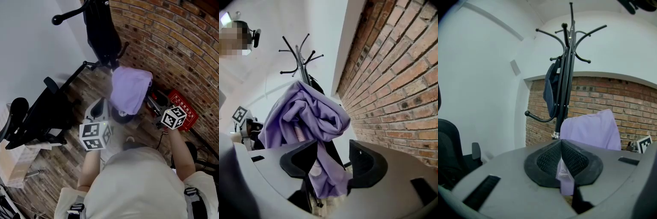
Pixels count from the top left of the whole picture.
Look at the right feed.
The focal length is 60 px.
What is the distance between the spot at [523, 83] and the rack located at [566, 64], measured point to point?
0.837m.
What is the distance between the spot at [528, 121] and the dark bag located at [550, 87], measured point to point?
0.891m.
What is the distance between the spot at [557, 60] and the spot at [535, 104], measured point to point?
0.712m.
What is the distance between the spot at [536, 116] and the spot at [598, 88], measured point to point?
0.614m.
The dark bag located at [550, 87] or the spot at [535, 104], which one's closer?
The dark bag located at [550, 87].
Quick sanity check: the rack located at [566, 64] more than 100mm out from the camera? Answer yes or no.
Yes.
